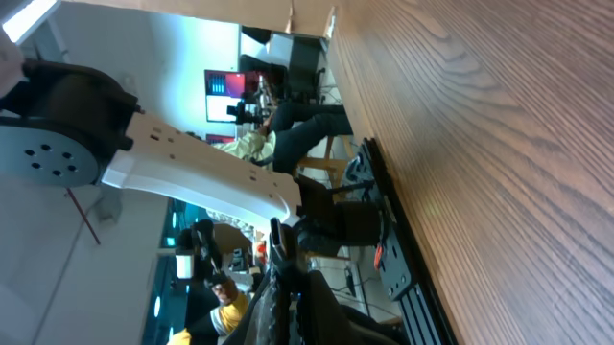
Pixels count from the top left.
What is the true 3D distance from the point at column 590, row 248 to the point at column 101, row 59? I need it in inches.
About 166 inches.
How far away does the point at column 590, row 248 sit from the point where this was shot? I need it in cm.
About 20 centimeters.
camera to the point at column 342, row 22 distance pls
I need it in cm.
About 73 centimeters.
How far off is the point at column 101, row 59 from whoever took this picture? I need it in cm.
About 340 centimeters.
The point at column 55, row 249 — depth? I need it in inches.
About 126 inches.
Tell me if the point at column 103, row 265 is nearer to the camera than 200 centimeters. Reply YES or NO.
NO.
